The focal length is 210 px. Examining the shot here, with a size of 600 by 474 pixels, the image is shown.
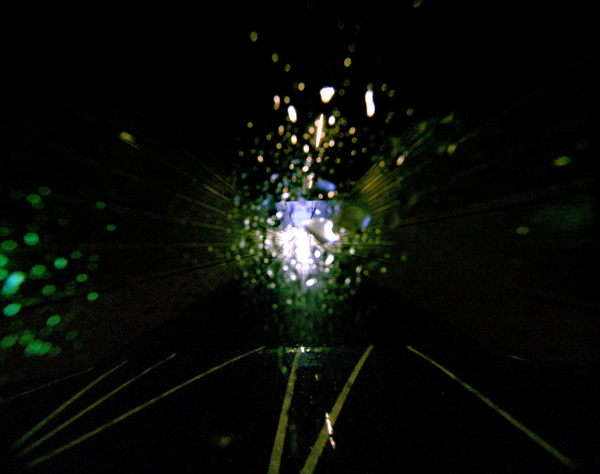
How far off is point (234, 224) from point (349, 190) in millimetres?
5848

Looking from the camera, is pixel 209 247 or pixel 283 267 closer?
pixel 209 247

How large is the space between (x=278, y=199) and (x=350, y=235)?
974cm

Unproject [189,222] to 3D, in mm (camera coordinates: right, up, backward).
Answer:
(-2474, 366, -4651)

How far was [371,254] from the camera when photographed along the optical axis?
281 inches

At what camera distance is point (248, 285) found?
283 inches

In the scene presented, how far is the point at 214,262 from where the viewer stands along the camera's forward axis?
607cm

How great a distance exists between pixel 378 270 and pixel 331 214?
11.2 m

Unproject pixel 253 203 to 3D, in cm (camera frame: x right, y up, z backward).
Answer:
(-246, 187, -1090)

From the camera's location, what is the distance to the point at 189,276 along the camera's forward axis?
4766mm

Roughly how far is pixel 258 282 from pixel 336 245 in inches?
308

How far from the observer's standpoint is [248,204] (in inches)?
385

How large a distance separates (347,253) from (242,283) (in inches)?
230

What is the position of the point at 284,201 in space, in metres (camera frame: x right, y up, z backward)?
(-1.46, 3.35, -18.51)

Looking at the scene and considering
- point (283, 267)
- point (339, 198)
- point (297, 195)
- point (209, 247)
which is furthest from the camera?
point (297, 195)

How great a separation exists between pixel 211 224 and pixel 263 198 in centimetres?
801

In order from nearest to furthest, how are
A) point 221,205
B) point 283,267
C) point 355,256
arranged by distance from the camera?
point 221,205 < point 355,256 < point 283,267

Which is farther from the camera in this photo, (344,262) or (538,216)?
(344,262)

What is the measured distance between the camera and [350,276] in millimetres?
8296

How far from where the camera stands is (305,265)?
11453 mm

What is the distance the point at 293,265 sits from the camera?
11906mm

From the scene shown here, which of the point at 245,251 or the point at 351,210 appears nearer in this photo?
the point at 245,251

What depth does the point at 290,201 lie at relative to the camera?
18.5 metres
